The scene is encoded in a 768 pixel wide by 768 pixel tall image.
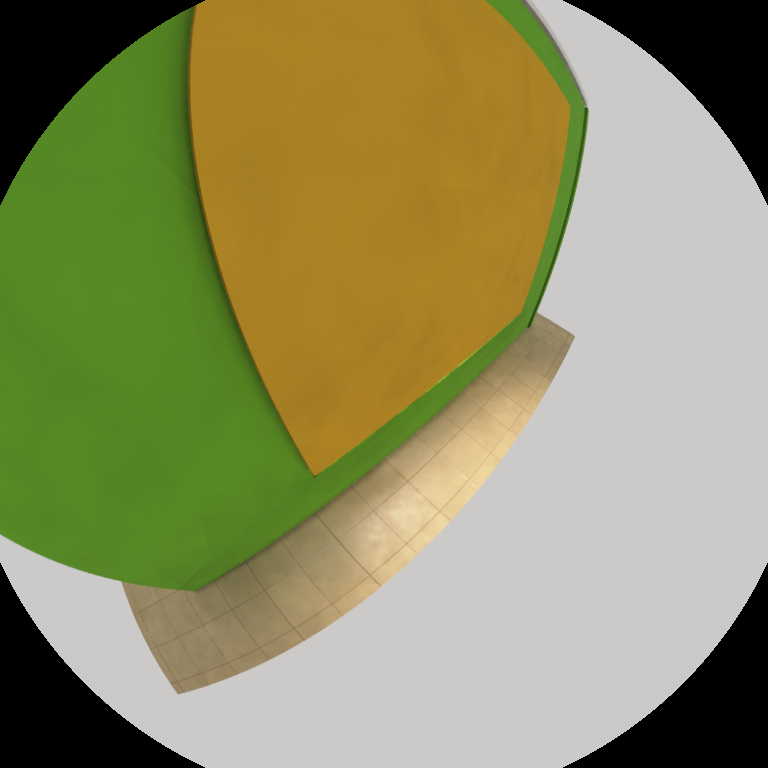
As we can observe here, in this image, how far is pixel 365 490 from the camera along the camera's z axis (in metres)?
1.574

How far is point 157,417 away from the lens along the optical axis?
17.34 inches

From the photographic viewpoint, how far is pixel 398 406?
4.179 feet

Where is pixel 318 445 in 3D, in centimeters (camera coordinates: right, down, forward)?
(-25.6, 24.0, 95.6)

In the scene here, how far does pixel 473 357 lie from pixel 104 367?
2.006 m

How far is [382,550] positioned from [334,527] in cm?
33.0

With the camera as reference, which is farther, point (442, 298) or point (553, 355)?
point (553, 355)

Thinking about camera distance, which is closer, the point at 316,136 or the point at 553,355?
the point at 316,136

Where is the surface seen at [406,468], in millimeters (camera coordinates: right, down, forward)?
(155, 581, 1685)

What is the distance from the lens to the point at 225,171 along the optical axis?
0.257m

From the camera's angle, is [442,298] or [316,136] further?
[442,298]

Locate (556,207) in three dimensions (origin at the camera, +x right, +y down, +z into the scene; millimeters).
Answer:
(1472, -1506, 1453)

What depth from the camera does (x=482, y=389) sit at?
2.173m

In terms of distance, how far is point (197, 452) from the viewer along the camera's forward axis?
58.5cm

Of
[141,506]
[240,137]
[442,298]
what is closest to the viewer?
[240,137]

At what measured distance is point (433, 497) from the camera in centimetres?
154.4

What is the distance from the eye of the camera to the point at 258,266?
421 mm

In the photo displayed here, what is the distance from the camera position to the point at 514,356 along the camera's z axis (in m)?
2.490

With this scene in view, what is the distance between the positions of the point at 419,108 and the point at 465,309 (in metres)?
0.932

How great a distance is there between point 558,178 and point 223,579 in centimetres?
355.5

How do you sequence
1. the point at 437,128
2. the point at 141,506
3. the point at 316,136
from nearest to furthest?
1. the point at 316,136
2. the point at 437,128
3. the point at 141,506

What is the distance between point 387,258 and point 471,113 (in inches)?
23.73

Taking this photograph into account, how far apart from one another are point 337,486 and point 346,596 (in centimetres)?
69.9
